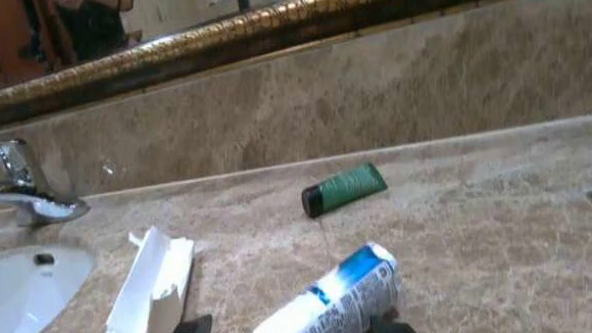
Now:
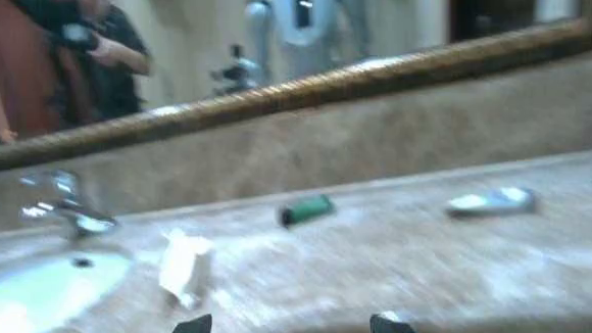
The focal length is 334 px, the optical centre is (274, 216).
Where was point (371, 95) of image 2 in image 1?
[439, 6]
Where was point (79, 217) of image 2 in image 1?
[31, 200]
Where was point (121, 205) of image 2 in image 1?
[93, 181]
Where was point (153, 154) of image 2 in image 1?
[127, 111]
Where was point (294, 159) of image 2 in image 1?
[321, 110]
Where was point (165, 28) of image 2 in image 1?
out of view
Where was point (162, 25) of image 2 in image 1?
out of view
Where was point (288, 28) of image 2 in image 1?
out of view
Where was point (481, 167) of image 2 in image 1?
out of view
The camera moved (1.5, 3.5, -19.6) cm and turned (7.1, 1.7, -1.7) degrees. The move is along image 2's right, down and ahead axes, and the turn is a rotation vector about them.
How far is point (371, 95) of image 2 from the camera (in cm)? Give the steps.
Same point in image 1: (439, 6)
Lens distortion: small, but non-square pixels can throw off triangulation
Depth by eye ≈ 64.8 cm
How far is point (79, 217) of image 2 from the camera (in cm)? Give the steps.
Same point in image 1: (31, 200)
Lens distortion: small
With the camera's turn undone = (31, 200) rotated by (-7.1, -1.7, 1.7) degrees = (15, 234)
Parallax in x = 15 - 79 = -64 px
Pixels from centre = 15 - 274 = -259 px
Depth = (focal length × move right - pixels from centre × move ahead) / parallax = (334 × 1.5 - (-259) × (-19.6)) / (-64) = (501 - 5076.4) / (-64) = -4575.4 / (-64) = 71.5 cm
